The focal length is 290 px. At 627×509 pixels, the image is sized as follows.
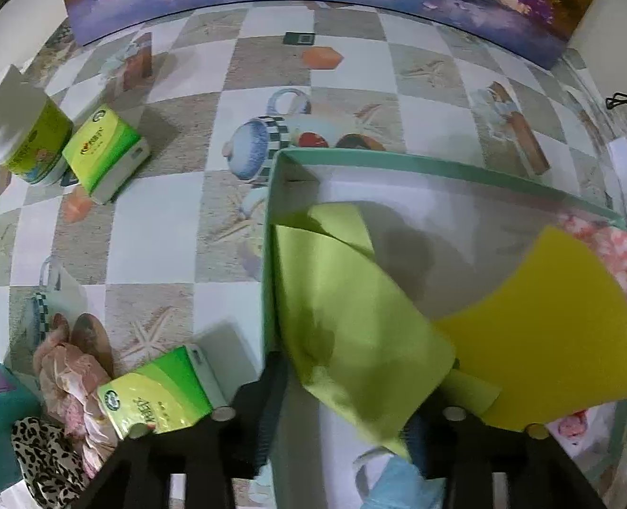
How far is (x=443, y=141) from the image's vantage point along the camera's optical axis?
0.571 ft

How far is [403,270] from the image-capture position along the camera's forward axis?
5.91 inches

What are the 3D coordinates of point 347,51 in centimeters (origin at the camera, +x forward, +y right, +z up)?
(18.9, 2.3, 16.2)

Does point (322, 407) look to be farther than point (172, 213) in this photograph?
No

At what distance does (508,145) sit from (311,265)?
18.9 centimetres

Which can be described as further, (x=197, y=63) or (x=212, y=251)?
(x=197, y=63)

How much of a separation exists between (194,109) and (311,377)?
18.2 cm

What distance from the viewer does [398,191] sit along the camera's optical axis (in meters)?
0.160

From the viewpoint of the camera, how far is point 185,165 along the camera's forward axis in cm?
16.1

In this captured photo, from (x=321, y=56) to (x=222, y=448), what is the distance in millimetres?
240

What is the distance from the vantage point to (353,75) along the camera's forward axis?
0.598ft

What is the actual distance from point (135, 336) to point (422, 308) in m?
0.161

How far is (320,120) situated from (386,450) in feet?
0.654

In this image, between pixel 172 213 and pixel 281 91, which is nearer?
pixel 172 213

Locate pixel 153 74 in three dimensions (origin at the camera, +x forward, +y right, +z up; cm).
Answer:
(17.9, -13.3, 15.1)

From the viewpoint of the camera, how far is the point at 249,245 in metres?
0.153

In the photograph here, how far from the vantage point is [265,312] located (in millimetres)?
114

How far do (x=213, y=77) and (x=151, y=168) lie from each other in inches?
3.23

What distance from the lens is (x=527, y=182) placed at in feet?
0.460

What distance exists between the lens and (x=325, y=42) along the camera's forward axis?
0.624ft

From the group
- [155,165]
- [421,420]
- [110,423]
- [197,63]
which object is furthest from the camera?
[197,63]

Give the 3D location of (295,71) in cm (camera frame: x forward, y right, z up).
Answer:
(18.1, -1.6, 13.3)

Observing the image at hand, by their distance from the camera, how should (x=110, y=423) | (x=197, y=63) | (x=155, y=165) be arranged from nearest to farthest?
(x=110, y=423)
(x=155, y=165)
(x=197, y=63)
